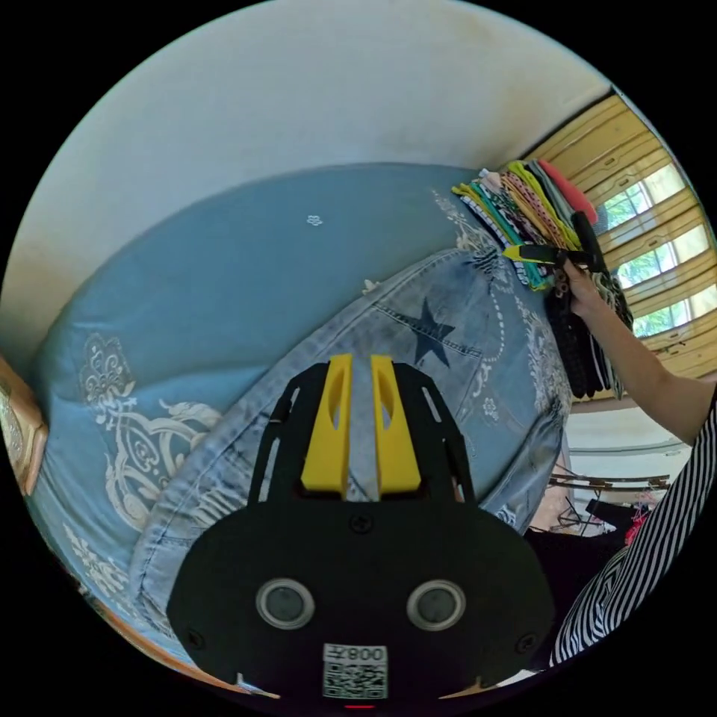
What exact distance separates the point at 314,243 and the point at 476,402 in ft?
1.192

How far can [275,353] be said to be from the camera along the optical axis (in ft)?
0.738

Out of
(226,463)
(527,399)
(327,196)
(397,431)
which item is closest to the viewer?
(397,431)

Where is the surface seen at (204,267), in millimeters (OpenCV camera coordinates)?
(-202, -123, 204)

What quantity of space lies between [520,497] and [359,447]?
419 mm

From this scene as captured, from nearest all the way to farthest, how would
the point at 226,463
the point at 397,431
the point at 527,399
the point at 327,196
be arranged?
1. the point at 397,431
2. the point at 226,463
3. the point at 327,196
4. the point at 527,399

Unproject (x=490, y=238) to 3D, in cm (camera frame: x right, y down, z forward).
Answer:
(36.9, -36.2, 47.3)

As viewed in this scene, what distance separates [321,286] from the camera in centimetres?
25.8

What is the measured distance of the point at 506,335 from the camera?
398 millimetres

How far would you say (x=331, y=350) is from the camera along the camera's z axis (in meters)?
0.246

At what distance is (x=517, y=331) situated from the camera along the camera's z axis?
0.424m

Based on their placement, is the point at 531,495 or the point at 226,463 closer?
the point at 226,463

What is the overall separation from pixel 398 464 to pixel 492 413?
0.364 metres

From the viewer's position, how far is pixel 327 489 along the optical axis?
0.061m

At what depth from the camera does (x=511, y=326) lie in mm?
414

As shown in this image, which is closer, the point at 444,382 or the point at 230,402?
the point at 230,402

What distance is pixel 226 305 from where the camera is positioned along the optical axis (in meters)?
0.211

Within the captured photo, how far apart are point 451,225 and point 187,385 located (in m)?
0.575

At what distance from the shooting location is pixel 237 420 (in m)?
0.196

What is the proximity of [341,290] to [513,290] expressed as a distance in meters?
0.482

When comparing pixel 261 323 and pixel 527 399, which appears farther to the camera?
pixel 527 399

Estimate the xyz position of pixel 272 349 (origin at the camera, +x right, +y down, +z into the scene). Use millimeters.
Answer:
(-102, -16, 224)

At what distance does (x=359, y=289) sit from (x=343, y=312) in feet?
0.155
